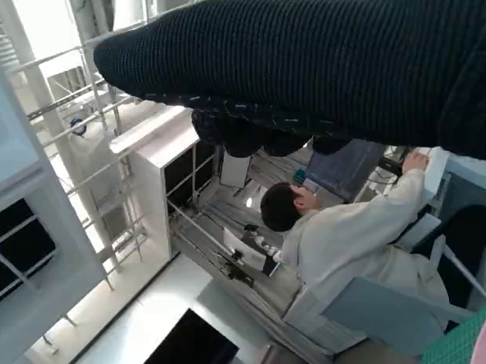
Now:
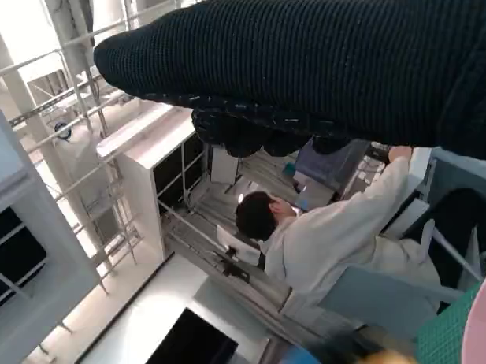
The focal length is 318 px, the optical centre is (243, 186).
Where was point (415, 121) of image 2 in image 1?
on the gripper
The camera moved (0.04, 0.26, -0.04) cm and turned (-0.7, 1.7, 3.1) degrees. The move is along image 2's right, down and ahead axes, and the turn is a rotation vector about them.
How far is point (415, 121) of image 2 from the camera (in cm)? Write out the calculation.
Match in image 1: it moves with the camera, so can't triangulate
Depth ≈ 6.4 cm
